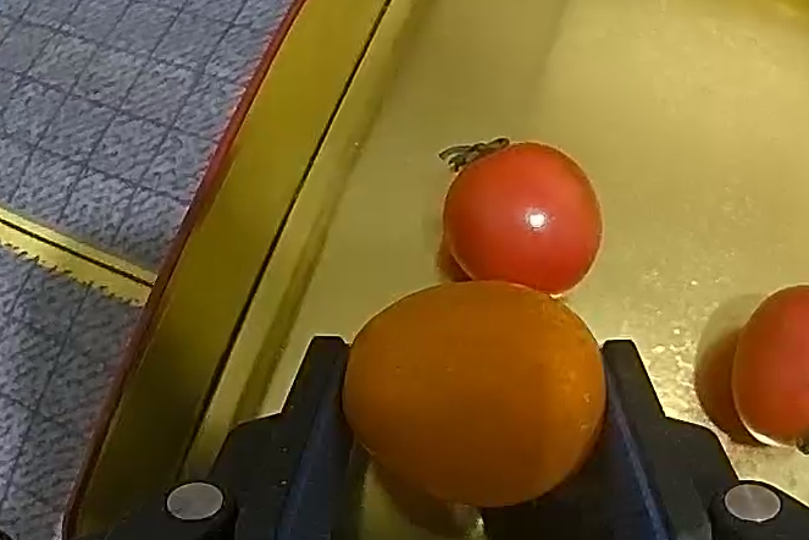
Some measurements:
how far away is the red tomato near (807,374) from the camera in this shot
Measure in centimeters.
12.4
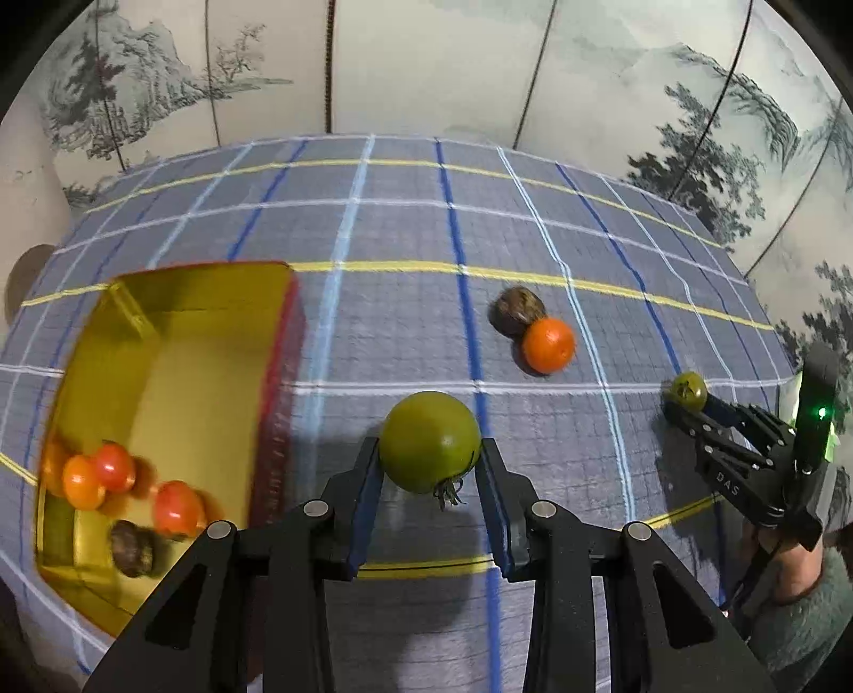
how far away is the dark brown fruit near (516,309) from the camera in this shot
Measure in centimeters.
22.2
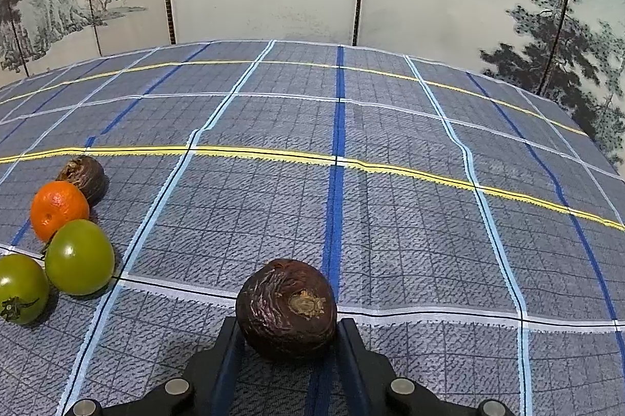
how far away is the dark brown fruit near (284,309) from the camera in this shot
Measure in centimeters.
10.5
